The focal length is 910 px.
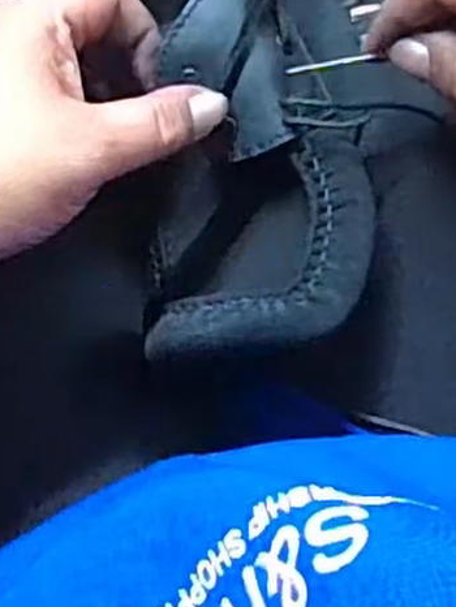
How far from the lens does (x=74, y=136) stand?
266 millimetres

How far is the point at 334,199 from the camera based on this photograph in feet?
1.038

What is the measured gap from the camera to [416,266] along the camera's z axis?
1.097ft

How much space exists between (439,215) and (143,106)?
0.117 metres

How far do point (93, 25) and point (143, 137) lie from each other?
0.045m

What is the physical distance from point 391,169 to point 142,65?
0.319ft

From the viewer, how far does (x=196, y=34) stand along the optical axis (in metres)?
0.312

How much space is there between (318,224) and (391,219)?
34mm

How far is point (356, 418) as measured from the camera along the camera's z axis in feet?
1.107

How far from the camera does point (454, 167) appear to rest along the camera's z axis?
0.333 metres

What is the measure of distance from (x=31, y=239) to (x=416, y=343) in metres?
0.142

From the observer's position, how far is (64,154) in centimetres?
26.3

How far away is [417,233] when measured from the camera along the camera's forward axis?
33.4 centimetres

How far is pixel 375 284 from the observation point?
1.098ft

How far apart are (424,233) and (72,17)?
14.6cm

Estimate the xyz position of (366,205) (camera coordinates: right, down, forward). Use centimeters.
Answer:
(4.7, -3.4, 31.7)

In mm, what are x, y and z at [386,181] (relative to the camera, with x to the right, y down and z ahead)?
(57, -45, 333)

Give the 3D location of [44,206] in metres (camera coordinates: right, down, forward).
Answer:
(-0.054, -0.029, 0.266)
